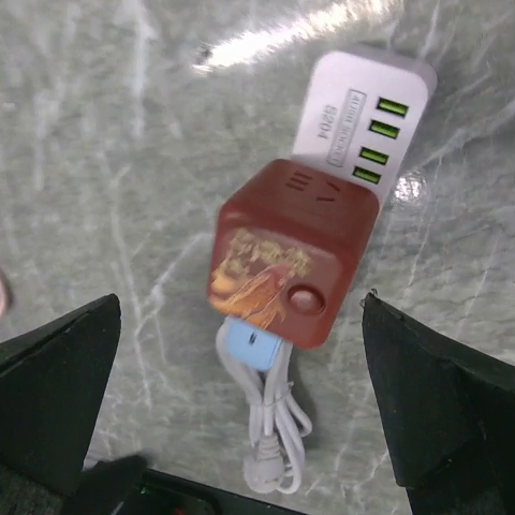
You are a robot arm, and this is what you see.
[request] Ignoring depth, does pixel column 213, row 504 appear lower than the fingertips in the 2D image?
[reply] Yep.
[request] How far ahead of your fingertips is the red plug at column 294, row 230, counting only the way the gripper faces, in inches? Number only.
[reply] 1.0
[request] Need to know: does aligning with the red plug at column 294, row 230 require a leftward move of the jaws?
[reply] Nope.
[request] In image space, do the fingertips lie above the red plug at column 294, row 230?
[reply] Nope.
